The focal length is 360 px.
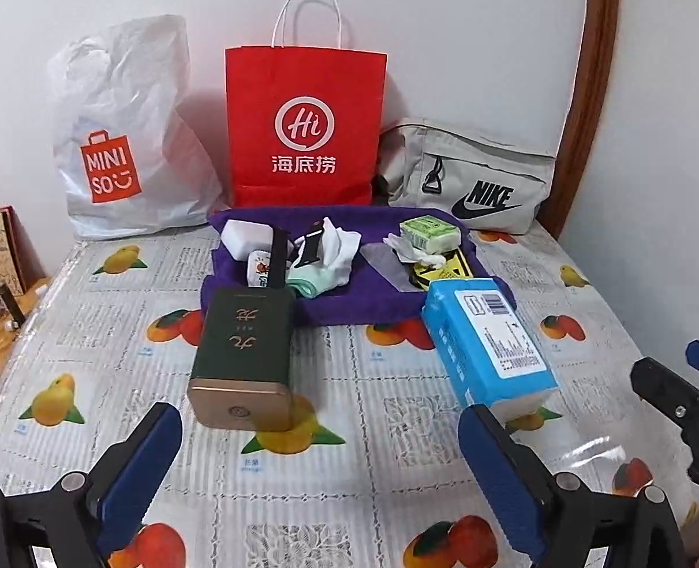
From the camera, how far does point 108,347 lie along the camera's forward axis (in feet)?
1.034

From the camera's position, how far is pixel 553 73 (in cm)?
58.0

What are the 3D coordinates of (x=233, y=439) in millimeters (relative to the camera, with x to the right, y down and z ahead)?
(-97, 132, 269)

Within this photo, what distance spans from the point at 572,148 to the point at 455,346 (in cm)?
65.5

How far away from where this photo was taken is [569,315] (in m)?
0.466

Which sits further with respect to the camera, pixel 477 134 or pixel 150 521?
pixel 477 134

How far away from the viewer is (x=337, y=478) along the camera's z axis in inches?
10.09

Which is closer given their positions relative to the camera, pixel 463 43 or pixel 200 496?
pixel 200 496

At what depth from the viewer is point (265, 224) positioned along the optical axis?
0.455 metres

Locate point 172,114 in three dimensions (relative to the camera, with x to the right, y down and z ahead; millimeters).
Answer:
(-222, -226, 381)

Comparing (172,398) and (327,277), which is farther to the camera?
(327,277)

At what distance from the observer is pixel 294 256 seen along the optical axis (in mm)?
440

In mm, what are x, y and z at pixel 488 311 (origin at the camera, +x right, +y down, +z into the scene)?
(146, 27, 351)

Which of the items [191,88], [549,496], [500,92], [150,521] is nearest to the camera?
[549,496]

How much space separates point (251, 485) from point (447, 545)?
0.166m

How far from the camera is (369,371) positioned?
35.0cm

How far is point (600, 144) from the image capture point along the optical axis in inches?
24.01

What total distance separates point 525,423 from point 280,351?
0.845 ft

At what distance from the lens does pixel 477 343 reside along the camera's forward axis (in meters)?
0.316

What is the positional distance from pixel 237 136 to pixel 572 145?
0.713 m

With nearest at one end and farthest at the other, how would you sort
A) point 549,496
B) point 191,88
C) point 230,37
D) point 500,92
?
point 549,496, point 230,37, point 191,88, point 500,92

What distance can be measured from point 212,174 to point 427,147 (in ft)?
1.134

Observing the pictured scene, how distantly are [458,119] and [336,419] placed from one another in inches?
23.83
